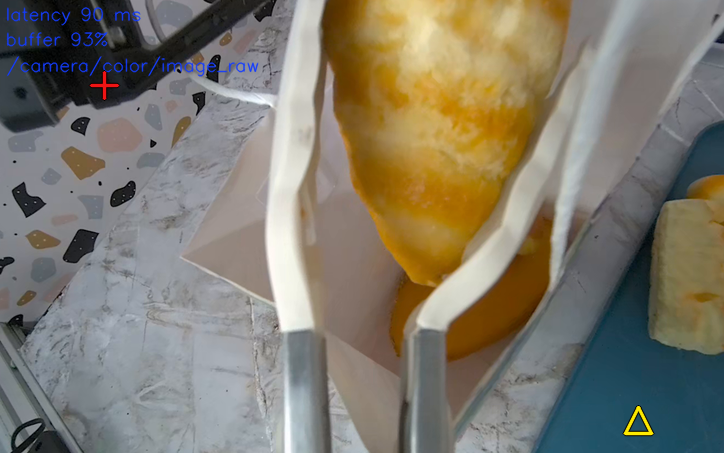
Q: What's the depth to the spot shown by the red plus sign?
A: I'd estimate 14.0cm.
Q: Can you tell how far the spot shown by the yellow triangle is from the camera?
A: Approximately 27.9cm.
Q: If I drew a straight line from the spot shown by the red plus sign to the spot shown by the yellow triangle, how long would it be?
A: I get 39.2cm.
